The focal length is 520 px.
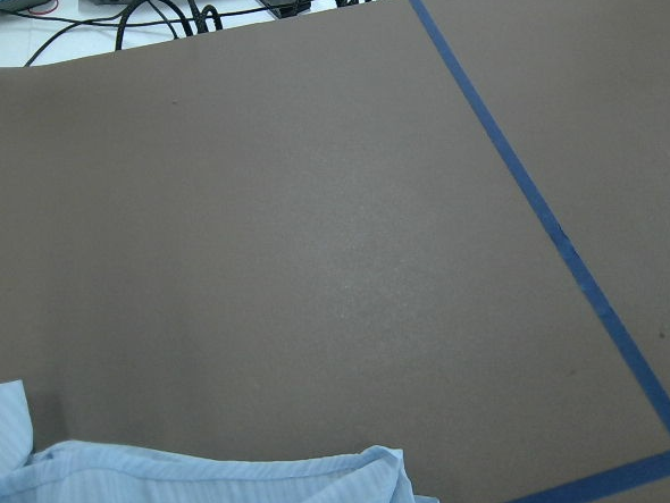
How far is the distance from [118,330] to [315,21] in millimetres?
305

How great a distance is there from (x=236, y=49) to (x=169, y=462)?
1.054 feet

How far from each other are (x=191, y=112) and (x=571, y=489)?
33.5 centimetres

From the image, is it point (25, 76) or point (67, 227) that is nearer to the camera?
point (67, 227)

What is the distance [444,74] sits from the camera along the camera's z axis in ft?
1.321

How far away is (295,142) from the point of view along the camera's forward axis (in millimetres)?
367

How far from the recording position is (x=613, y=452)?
0.814 feet

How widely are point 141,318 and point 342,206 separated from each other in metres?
0.138

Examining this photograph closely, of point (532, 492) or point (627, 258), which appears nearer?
point (532, 492)

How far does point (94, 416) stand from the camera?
0.266 m

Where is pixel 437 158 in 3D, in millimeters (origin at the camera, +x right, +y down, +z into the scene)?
(69, -63, 355)

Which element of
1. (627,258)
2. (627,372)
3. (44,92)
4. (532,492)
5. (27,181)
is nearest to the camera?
(532,492)

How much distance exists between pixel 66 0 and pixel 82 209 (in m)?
0.470

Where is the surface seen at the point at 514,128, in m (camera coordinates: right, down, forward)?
(0.126, -0.086, 0.368)

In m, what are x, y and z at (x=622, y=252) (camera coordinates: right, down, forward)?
(0.169, 0.001, 0.309)

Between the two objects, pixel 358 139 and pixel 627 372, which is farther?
pixel 358 139

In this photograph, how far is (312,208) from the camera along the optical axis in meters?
0.334

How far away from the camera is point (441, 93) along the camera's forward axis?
0.391 meters

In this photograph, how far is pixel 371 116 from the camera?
379 mm

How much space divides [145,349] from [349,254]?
4.95 inches

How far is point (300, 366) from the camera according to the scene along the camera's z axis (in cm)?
27.6

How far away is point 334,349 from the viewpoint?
0.281 m

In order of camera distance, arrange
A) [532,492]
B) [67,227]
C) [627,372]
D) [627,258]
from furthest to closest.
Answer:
[67,227], [627,258], [627,372], [532,492]
